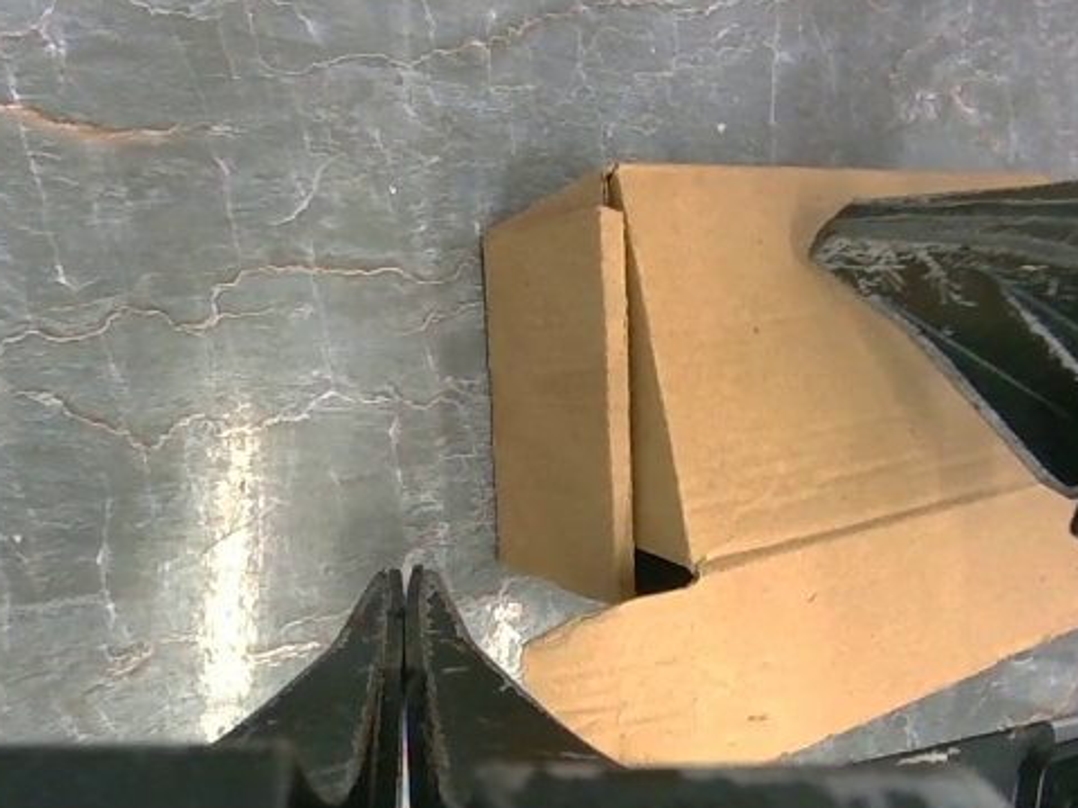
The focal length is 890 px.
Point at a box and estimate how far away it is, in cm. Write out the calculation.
Location: (714, 413)
Opposite edges: (739, 168), (827, 735)
Size in pixels = sqrt((827 - 739)^2 + (735 - 168)^2) = 574 px
Physical size: about 13.6 cm
Distance = focal length * physical size / size in pixels = 890 * 13.6 / 574 = 21.1 cm
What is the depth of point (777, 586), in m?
0.200
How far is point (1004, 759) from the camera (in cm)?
39.4
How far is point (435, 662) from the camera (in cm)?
10.4
